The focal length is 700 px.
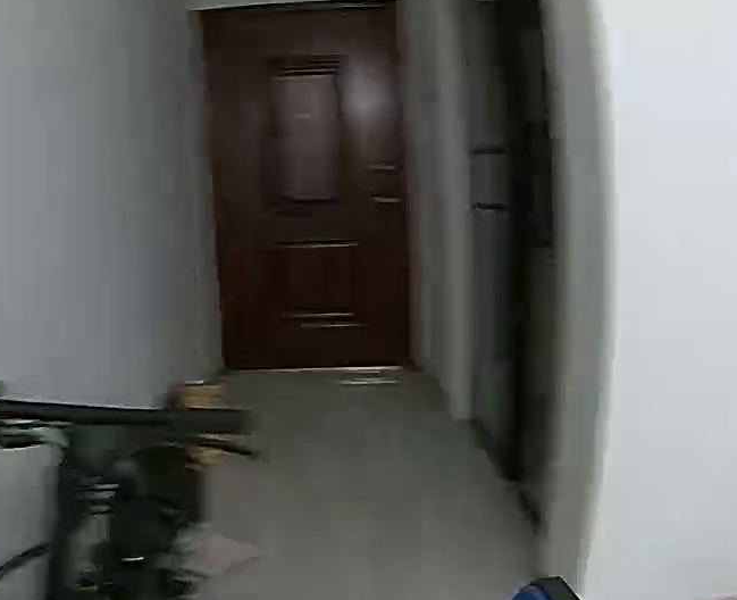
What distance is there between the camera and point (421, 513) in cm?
232.2

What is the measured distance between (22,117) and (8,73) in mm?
119

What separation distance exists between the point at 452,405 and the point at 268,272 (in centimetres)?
139.5

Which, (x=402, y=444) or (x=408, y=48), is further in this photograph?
(x=408, y=48)

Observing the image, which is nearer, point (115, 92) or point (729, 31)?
point (729, 31)

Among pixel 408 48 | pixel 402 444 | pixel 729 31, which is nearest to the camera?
pixel 729 31

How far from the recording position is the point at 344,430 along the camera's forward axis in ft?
10.35

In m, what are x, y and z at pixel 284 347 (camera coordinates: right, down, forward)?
(-0.504, 0.283, 4.176)

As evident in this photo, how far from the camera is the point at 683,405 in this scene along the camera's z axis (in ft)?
4.83

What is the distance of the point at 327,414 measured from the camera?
11.185 feet

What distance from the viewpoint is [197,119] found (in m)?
3.76

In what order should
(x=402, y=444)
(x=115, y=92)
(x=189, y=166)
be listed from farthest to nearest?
(x=189, y=166) → (x=402, y=444) → (x=115, y=92)

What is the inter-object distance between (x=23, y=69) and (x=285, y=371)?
294.5 centimetres

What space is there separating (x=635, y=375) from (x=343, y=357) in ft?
9.37

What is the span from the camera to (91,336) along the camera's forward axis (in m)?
1.89

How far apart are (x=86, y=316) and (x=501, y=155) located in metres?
1.58

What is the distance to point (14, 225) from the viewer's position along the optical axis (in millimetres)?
1383

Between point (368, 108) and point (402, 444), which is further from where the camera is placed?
point (368, 108)

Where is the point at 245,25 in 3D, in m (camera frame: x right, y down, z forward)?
(-0.660, -1.640, 3.884)

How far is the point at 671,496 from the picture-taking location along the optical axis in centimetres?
150.8

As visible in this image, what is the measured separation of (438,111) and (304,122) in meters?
1.01

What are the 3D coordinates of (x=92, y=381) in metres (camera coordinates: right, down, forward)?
(-0.779, 0.225, 1.860)

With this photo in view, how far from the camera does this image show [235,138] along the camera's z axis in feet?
13.04
